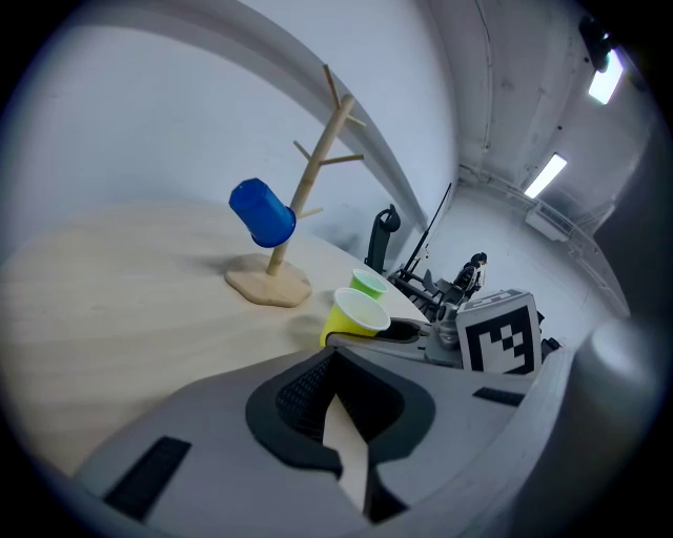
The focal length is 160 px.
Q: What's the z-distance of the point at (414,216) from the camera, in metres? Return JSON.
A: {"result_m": 2.35}
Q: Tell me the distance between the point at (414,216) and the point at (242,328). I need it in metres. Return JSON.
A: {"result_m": 2.73}
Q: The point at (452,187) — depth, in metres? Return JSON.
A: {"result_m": 2.82}
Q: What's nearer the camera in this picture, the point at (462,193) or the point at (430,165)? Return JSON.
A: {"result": "point at (430,165)"}
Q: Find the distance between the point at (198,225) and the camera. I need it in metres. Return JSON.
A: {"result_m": 0.33}
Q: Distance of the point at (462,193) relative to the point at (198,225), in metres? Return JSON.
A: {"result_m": 4.67}
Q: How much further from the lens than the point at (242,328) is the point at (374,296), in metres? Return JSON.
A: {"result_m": 0.10}
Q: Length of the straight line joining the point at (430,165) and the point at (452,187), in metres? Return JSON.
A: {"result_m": 2.07}
